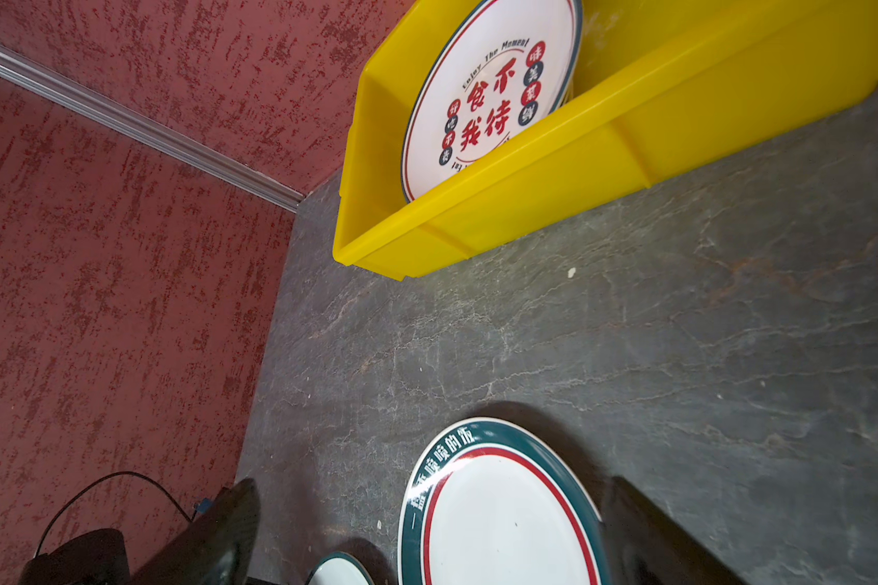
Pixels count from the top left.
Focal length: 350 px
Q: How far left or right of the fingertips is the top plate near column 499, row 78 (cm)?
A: Right 6.3 cm
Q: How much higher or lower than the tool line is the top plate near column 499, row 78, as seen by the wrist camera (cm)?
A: Up 11.7 cm
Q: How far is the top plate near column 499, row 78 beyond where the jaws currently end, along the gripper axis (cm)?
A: 29.7 cm
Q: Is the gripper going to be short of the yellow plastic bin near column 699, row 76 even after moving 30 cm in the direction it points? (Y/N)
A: N
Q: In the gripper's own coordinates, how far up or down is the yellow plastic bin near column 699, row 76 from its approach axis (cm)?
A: Up 10.3 cm
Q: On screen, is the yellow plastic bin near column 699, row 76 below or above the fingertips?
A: Above
